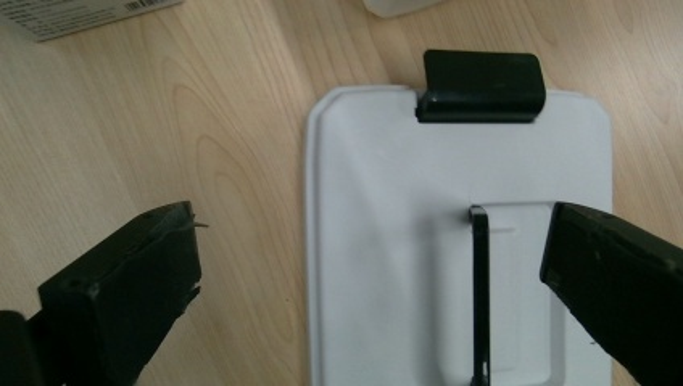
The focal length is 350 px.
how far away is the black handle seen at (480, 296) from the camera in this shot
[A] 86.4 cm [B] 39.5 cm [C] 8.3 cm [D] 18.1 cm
D
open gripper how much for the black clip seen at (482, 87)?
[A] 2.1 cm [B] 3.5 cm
B
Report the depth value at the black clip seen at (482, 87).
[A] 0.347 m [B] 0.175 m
B
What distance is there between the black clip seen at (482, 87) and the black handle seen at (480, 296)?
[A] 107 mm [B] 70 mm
A
